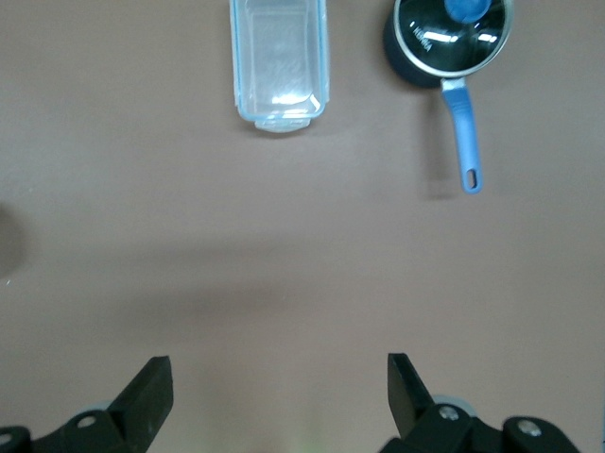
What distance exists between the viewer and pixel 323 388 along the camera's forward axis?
671 mm

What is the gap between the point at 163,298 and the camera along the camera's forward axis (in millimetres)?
640

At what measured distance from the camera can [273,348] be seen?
0.66 meters

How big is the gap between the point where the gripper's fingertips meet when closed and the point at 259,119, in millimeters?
440

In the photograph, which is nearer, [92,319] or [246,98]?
[246,98]

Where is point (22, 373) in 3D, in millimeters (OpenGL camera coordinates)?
(-505, -260, -648)

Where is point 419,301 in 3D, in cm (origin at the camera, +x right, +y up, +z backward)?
(20.6, -13.2, -65.7)

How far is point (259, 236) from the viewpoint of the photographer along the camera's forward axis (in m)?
0.63

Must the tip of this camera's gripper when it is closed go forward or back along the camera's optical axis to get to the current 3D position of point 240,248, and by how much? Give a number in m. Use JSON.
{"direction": "forward", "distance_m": 0.470}

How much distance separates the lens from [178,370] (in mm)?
657

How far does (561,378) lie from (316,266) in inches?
20.28

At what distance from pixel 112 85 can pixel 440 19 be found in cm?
51.9

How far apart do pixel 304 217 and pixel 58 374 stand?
52.5cm

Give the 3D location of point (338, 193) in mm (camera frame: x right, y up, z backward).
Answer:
(58, 58, -629)

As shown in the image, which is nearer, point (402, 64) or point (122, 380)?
point (402, 64)

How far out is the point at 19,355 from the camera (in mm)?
644

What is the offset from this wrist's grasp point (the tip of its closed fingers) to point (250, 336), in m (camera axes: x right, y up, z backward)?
(-0.086, -0.135, -0.490)

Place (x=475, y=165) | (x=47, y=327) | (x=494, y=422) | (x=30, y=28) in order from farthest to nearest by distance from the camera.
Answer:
(x=494, y=422)
(x=47, y=327)
(x=30, y=28)
(x=475, y=165)

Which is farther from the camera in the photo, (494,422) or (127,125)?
(494,422)

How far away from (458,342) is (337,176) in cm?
37.8

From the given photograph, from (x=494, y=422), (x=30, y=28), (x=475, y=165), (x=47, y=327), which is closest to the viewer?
(x=475, y=165)

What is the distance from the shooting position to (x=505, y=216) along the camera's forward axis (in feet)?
2.11

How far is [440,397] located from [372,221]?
14.22 inches

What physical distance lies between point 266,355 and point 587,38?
0.77 meters

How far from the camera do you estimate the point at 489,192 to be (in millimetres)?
636

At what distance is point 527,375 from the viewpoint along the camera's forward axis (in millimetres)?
682

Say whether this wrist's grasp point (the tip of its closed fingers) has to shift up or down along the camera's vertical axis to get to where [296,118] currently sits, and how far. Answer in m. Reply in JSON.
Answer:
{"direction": "up", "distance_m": 0.223}
